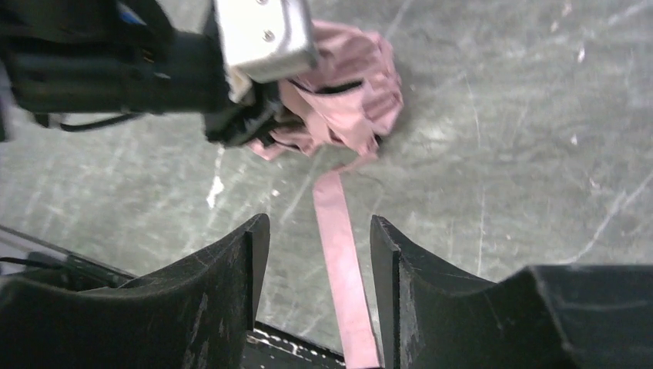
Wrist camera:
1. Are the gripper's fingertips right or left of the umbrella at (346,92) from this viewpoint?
left
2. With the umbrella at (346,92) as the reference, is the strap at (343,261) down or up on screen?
down
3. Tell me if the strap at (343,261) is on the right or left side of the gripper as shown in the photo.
right
